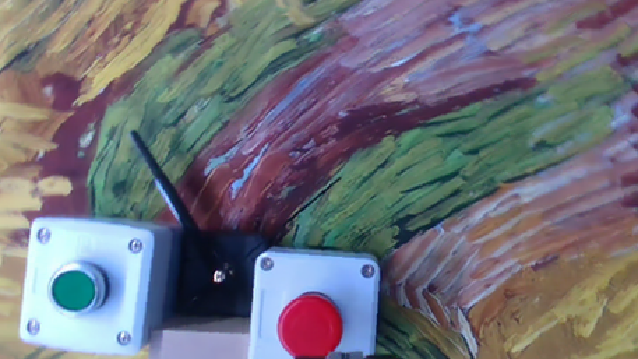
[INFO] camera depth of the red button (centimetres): 32.7
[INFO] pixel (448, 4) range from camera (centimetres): 42.4
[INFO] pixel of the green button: (74, 288)
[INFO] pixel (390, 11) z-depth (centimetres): 42.7
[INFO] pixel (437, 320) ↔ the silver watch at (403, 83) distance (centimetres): No silver watch in this image
